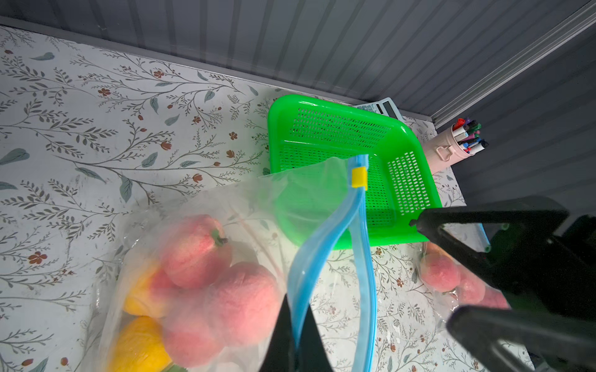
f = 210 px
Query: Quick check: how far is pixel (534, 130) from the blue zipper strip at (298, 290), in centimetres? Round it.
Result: 84 centimetres
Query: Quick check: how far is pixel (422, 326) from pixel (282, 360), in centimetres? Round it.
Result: 52 centimetres
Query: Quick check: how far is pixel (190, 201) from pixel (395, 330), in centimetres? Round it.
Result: 45 centimetres
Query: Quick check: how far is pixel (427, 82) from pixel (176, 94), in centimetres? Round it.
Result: 68 centimetres
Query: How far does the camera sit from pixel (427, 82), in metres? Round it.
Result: 0.63 metres
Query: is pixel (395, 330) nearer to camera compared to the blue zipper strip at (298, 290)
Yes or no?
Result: no
